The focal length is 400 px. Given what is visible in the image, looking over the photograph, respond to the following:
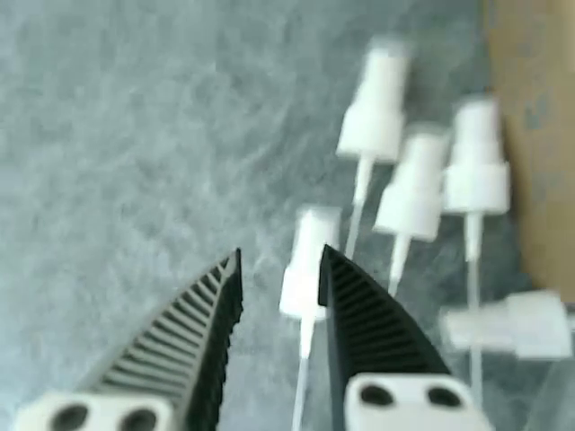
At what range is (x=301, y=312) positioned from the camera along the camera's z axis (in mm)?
164

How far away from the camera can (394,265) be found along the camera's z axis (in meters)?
0.16

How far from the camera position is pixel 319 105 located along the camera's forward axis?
0.527 ft

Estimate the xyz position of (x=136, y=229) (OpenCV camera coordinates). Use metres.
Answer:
(-0.064, 0.005, 0.173)

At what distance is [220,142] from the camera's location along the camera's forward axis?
0.545ft

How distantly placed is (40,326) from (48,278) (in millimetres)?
22

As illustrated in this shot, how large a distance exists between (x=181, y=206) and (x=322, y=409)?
0.341ft

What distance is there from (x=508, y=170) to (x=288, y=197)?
80 mm

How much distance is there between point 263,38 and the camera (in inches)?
6.34

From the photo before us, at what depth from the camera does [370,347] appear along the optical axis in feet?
0.29

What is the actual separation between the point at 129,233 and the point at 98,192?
0.072 ft

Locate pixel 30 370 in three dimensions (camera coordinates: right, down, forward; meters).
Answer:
(-0.116, 0.069, 0.184)

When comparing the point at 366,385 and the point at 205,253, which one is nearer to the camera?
the point at 366,385

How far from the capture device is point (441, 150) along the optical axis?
0.14m

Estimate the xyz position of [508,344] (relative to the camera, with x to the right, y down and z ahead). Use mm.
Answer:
(77, 43, 140)

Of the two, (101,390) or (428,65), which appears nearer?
(101,390)

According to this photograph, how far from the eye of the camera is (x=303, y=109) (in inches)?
6.35

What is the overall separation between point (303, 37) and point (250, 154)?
5.0 centimetres

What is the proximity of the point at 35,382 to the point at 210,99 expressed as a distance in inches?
5.93

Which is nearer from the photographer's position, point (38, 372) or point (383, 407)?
point (383, 407)

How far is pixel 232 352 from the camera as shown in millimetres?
172
